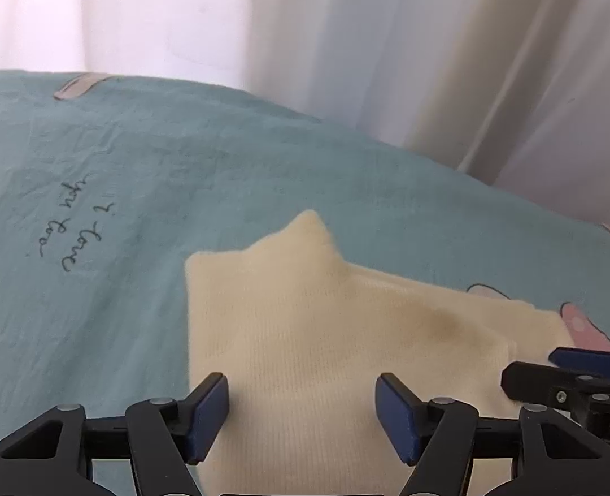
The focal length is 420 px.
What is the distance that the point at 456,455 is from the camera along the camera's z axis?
7.3 cm

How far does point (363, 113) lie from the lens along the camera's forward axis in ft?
1.427

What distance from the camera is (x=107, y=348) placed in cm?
20.4

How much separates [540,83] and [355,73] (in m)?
0.202

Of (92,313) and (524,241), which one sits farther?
(524,241)

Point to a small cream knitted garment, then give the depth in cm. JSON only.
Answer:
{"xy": [327, 336], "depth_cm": 19.2}

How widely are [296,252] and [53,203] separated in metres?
0.184

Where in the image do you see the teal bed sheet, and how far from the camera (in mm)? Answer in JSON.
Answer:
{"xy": [16, 245], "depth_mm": 236}

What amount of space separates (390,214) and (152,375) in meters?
0.203

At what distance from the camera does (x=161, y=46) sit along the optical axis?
423 mm

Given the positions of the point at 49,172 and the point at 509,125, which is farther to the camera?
the point at 509,125

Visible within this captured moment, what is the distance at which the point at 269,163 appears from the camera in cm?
33.0

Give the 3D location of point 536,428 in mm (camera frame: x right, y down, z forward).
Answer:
(52, 39, 79)

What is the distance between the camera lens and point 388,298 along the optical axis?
210 millimetres

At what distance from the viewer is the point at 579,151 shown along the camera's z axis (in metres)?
0.423

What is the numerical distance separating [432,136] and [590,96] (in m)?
0.202

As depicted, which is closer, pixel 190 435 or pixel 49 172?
pixel 190 435

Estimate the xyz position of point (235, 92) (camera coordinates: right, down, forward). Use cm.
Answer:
(-6.8, -15.4, 39.4)

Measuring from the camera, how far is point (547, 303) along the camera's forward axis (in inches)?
11.14
